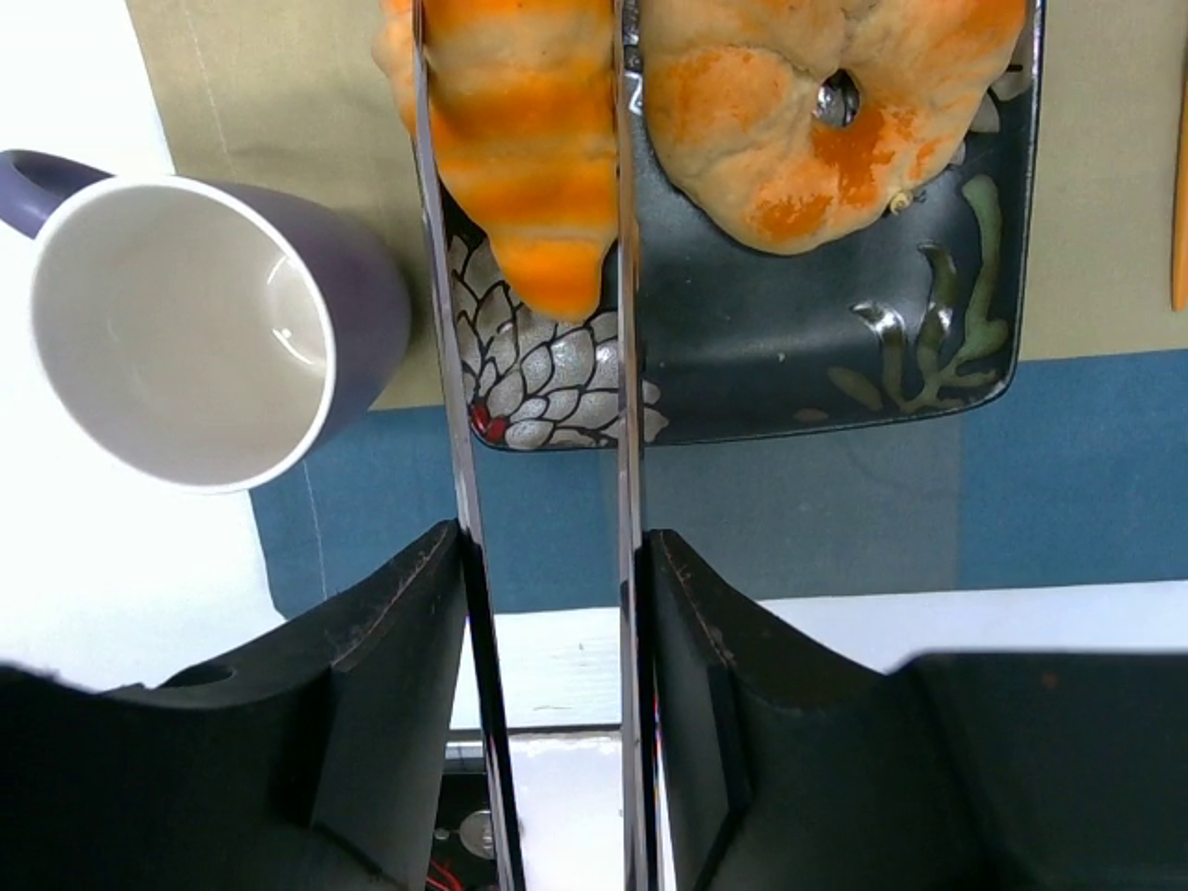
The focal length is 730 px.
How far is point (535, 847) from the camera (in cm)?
35.8
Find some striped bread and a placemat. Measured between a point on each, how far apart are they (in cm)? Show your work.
Striped bread: pixel (529, 167), depth ≈ 19.8 cm
Placemat: pixel (1114, 464), depth ≈ 27.4 cm
Difference across the image ≈ 23.3 cm
Depth difference = 27.4 - 19.8 = 7.6 cm
Straight-line distance = sqrt(difference across the image^2 + depth difference^2) = sqrt(23.3^2 + 7.6^2) = 24.5 cm
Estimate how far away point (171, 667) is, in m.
0.338
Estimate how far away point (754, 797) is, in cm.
6.3
